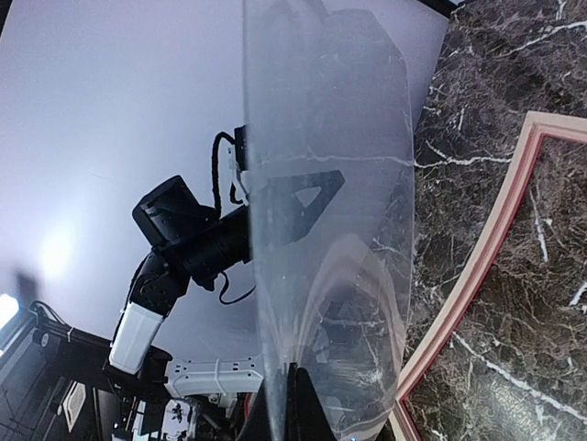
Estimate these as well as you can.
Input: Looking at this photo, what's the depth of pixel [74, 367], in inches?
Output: 27.9
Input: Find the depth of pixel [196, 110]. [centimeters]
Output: 55.0
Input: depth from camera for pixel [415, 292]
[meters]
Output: 0.437
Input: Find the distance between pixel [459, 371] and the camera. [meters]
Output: 0.304
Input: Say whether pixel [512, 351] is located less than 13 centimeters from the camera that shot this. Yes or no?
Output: No
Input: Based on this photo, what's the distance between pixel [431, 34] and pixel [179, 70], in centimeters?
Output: 52.5
